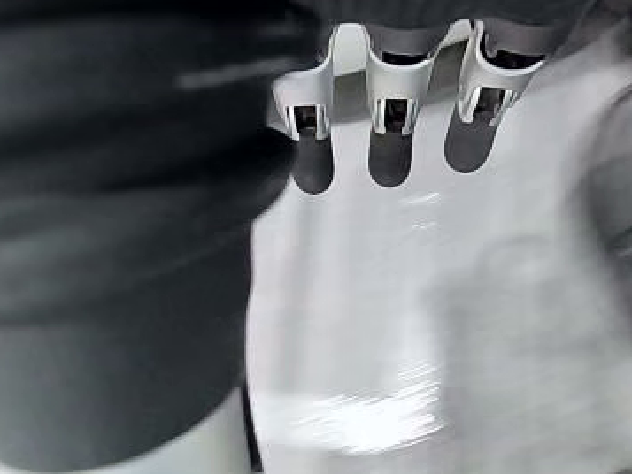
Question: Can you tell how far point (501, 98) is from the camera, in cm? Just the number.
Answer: 14.2

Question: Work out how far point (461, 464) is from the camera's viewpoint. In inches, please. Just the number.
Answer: 23.6

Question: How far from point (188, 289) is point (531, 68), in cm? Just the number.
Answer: 10.4

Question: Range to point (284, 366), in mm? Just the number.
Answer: 753

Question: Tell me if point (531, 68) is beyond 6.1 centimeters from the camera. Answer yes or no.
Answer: yes

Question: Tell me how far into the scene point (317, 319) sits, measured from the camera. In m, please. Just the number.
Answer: 0.741

